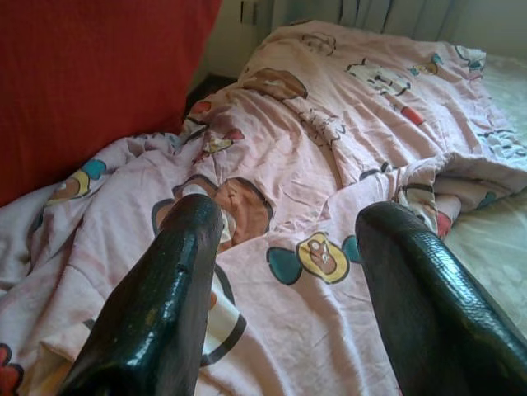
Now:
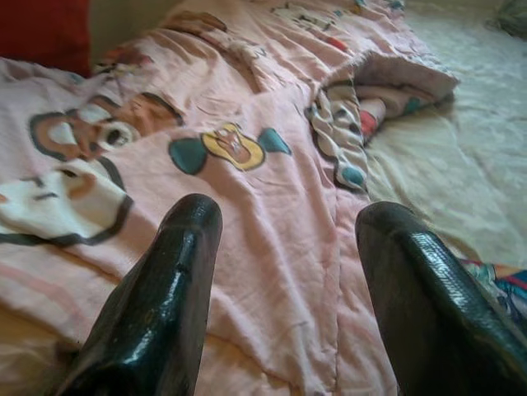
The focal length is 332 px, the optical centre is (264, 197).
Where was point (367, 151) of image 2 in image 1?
hidden
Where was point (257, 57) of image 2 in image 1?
[338, 137]
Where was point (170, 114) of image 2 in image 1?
[261, 202]
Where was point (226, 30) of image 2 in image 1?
[306, 96]
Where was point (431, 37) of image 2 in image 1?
[511, 103]
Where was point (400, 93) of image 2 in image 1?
[477, 187]
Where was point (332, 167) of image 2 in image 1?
hidden
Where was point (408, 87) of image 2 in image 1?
[486, 182]
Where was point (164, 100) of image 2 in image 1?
[256, 186]
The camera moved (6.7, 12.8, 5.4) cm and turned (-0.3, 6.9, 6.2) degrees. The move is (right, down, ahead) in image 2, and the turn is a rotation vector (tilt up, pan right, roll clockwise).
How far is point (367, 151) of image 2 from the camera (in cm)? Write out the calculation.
Same point in image 1: hidden, so can't triangulate
Depth by eye ≈ 50.2 cm
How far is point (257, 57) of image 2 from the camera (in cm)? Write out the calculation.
Same point in image 1: (338, 137)
Lens distortion: small
Without the rotation = (338, 137) rotated by (0.3, -6.9, -6.2) degrees = (290, 131)
Shift in y = 131 - 57 = 74 px
Pixels from centre = 131 - 197 = -66 px
Depth = (focal length · move down - pixels from centre · move ahead) / shift = (332 · 12.8 - (-66) · 5.4) / 74 = (4249.6 - (-356.4)) / 74 = 4606 / 74 = 62.2 cm
